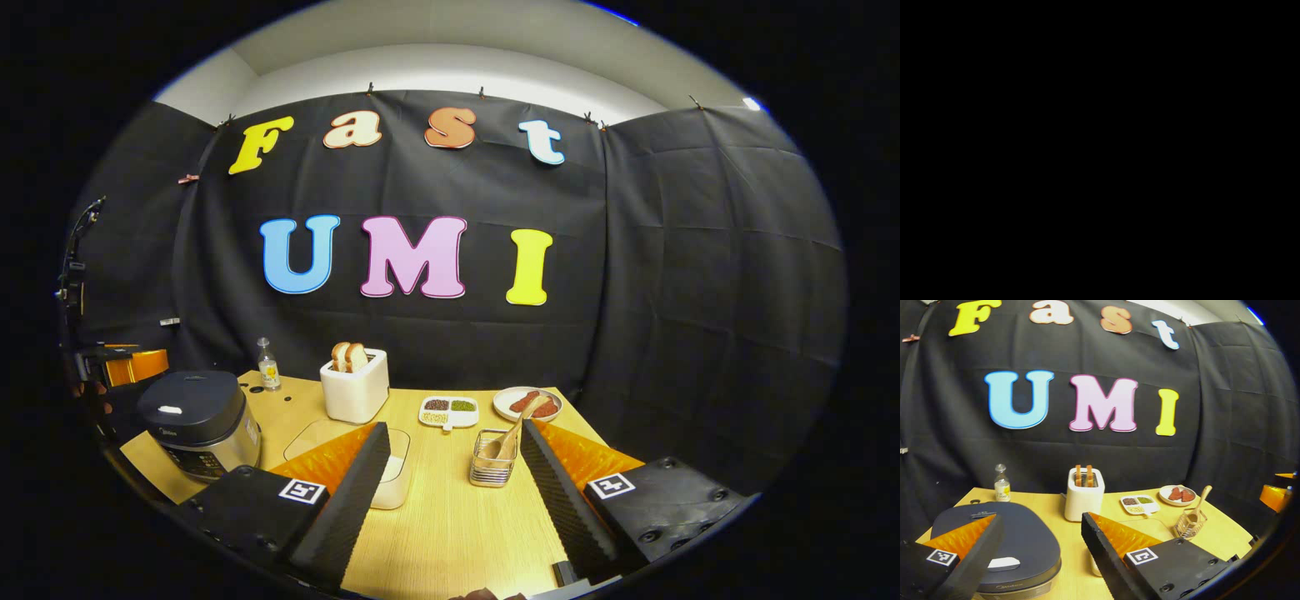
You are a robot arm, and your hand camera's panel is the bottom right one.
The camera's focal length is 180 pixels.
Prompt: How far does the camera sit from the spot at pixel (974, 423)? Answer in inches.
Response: 25.1 in

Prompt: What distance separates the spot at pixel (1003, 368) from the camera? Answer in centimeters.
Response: 64.4 cm

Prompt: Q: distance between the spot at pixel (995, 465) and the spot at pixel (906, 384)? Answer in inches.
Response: 28.7 in

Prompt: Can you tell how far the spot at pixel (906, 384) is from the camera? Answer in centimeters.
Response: 39.7 cm

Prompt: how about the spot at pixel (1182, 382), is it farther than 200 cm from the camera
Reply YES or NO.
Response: NO

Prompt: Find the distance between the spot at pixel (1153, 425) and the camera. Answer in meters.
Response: 0.936 m

